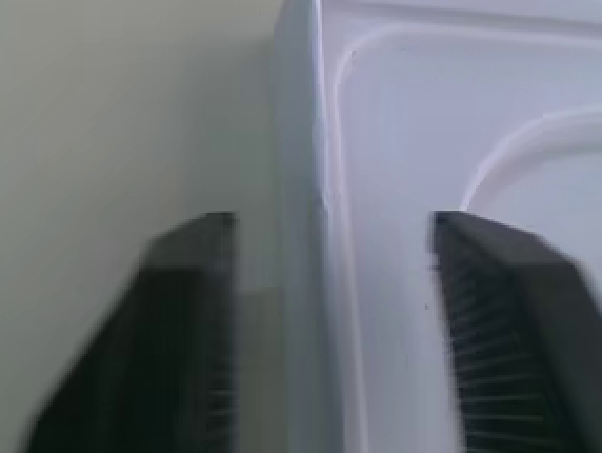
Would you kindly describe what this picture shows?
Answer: Two blurry black gripper fingers are positioned on either side of the raised edge of a pale, tray-like object with a curved recess, against a plain beige-grey background.
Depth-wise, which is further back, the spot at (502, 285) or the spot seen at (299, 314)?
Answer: The spot seen at (299, 314)
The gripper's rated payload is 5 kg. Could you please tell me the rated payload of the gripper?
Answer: 5 kg
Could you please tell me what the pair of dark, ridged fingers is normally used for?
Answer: Gripping and holding objects
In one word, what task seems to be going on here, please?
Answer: Grasping
